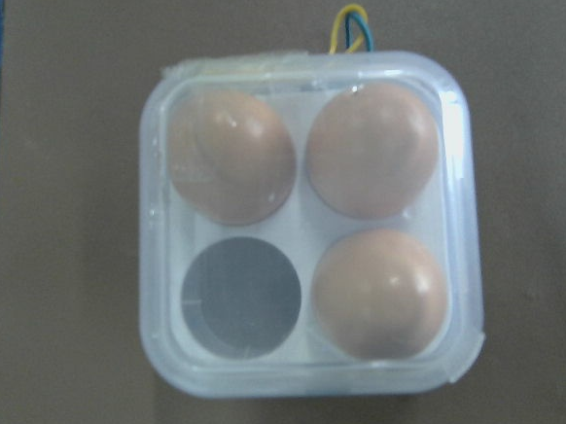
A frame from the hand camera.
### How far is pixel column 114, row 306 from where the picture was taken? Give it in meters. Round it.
It's 0.20 m away.

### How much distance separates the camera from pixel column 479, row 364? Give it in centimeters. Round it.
It's about 18 cm away.

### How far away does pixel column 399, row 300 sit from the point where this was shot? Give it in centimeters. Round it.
It's 13 cm away.

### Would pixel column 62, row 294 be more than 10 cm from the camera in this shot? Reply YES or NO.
YES

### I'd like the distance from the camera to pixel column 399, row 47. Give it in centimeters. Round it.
The camera is 20 cm from pixel column 399, row 47.

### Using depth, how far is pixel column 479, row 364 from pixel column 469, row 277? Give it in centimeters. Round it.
Close to 6 cm.

